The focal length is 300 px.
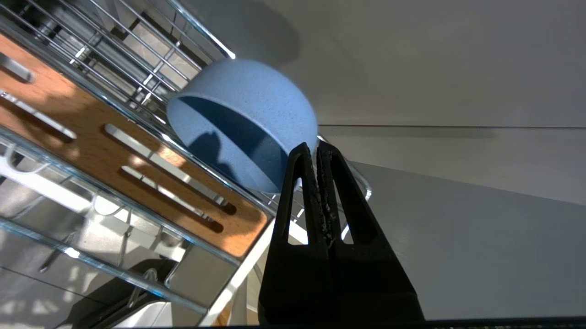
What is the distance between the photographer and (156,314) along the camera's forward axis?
1.798 ft

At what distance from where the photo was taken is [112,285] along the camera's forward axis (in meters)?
0.75

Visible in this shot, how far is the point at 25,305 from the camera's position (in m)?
0.68

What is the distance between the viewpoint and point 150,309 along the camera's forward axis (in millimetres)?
543
